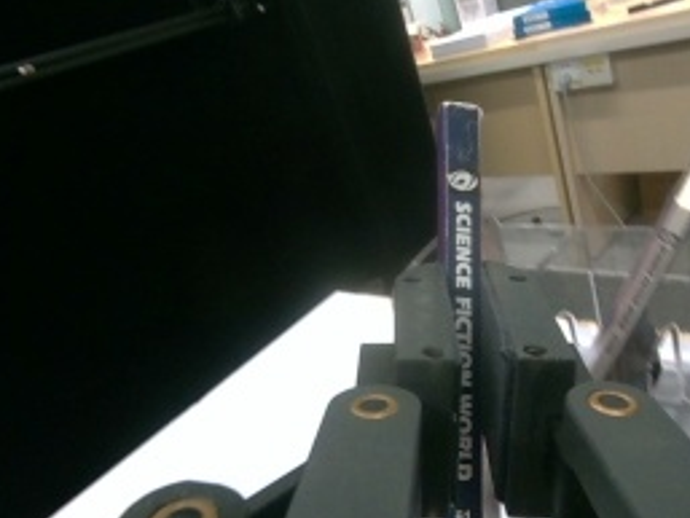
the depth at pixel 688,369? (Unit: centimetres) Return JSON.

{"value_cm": 42}

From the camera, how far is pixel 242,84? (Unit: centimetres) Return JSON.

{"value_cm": 155}

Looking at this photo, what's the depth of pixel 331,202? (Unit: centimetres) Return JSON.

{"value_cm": 180}

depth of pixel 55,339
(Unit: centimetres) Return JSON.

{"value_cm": 133}

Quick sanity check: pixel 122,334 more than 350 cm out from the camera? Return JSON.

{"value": false}

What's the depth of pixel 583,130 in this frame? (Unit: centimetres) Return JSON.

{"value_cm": 163}

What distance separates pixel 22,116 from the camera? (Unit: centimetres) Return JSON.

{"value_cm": 124}

